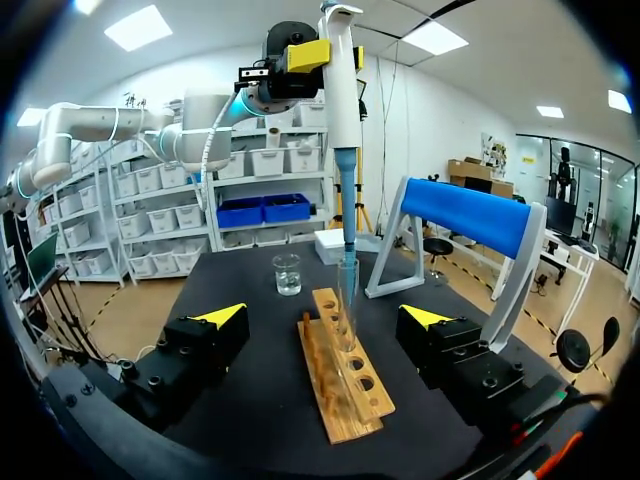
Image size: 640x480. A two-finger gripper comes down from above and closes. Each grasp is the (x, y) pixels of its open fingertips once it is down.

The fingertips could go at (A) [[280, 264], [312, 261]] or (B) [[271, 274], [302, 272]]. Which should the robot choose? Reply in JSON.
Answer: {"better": "B", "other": "slips"}

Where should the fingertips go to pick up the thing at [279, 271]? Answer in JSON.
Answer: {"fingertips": [[270, 272], [304, 269]]}

